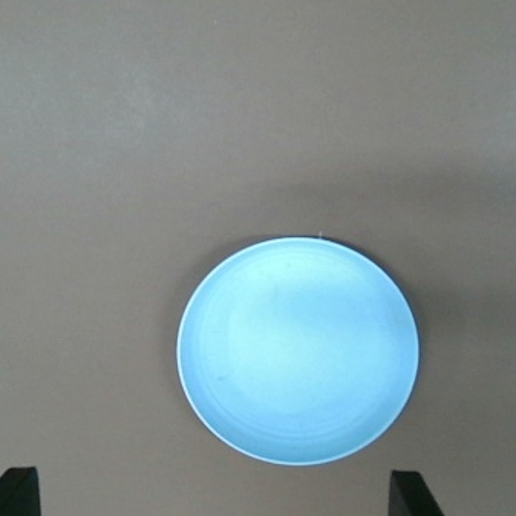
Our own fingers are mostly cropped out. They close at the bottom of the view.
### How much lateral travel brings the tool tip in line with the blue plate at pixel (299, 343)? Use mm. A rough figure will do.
right: 51

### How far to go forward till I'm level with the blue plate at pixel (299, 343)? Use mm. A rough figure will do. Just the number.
345

